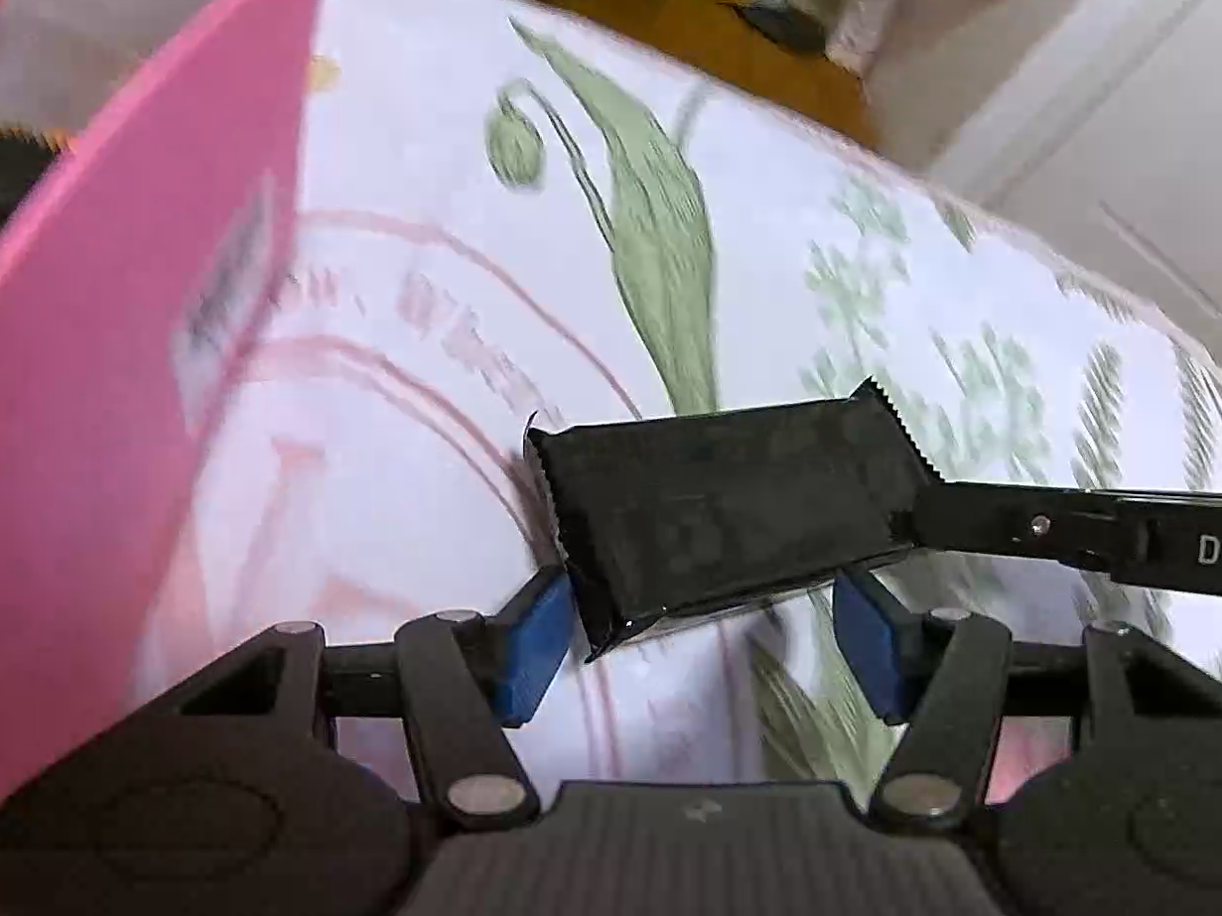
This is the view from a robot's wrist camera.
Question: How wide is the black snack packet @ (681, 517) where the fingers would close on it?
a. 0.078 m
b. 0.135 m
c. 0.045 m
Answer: c

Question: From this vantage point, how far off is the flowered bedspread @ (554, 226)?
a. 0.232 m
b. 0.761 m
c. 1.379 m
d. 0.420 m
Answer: a

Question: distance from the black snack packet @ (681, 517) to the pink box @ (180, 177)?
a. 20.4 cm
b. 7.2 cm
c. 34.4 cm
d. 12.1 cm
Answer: d

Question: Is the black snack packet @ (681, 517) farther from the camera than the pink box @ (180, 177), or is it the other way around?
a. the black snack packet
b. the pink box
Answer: a

